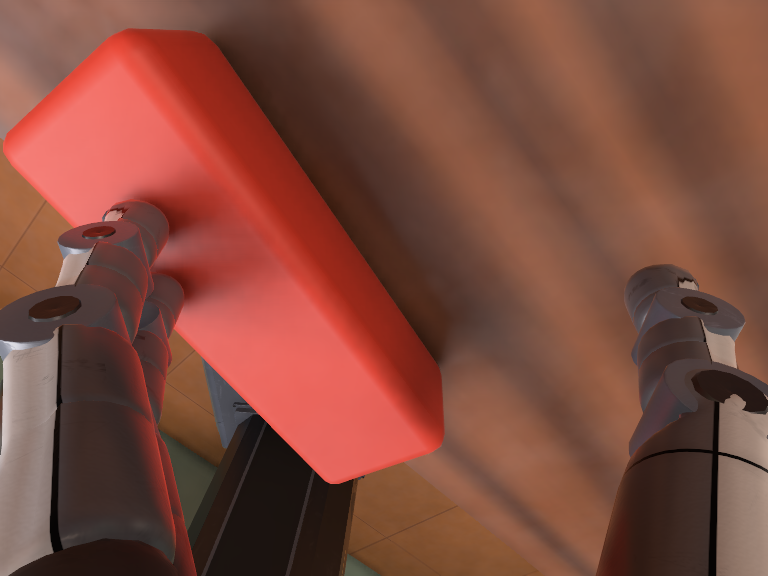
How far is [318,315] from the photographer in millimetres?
138

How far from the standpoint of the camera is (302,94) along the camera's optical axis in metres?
0.15

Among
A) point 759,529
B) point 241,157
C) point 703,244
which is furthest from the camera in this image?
point 703,244

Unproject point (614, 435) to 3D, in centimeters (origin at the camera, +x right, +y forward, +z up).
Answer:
(11.9, 22.2, -7.6)

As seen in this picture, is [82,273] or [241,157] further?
[241,157]

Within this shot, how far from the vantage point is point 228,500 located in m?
0.76

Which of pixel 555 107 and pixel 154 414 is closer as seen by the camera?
pixel 154 414

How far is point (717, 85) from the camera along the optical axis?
14.1 centimetres

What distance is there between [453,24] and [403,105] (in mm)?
29

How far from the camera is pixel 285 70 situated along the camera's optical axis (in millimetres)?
148

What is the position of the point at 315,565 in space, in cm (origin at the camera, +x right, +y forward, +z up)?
(-10.7, 67.3, -43.5)

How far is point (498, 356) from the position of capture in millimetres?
203

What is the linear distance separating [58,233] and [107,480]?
50.84 inches

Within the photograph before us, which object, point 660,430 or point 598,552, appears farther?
point 598,552

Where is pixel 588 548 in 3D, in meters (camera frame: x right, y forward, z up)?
(0.130, 0.273, -0.166)

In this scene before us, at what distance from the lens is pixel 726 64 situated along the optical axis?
13.8cm

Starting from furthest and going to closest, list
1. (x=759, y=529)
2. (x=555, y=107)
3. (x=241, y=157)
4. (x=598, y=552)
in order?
1. (x=598, y=552)
2. (x=555, y=107)
3. (x=241, y=157)
4. (x=759, y=529)

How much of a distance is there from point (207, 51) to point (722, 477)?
159 millimetres

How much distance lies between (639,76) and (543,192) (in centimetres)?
4.6

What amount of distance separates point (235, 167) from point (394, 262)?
0.08 m

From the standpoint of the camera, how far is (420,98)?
150 mm

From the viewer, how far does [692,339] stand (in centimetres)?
9.0

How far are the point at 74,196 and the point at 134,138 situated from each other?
0.03 metres
